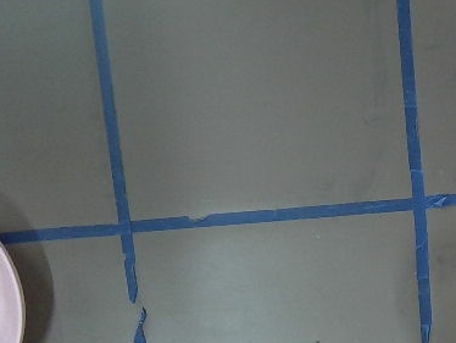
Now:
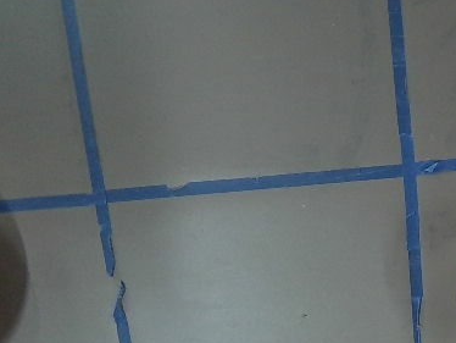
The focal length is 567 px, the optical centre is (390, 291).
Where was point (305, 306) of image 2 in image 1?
[318, 333]
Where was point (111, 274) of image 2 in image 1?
[133, 300]
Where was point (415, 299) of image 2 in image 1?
[424, 327]
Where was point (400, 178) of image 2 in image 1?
[410, 211]
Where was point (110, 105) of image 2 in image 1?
[137, 142]
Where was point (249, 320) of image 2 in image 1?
out of view
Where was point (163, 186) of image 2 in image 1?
[185, 217]
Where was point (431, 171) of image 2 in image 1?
[439, 205]
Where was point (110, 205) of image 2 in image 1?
[134, 235]
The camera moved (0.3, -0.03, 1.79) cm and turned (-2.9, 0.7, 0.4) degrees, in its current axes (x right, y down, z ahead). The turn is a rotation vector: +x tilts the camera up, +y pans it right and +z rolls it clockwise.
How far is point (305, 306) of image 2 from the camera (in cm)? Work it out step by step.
Same point in image 1: (318, 333)
Lens distortion: small
Without the rotation = (318, 333) rotated by (2.9, -0.7, -0.4) degrees = (311, 305)
Disparity in x = 311 - 305 = 6 px, too small to triangulate
Estimated depth ≈ 45.9 cm
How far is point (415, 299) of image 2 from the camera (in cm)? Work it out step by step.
Same point in image 1: (424, 327)
Lens distortion: small
Without the rotation = (424, 327) rotated by (2.9, -0.7, -0.4) degrees = (417, 298)
Disparity in x = 417 - 415 = 2 px, too small to triangulate
Estimated depth ≈ 45.8 cm
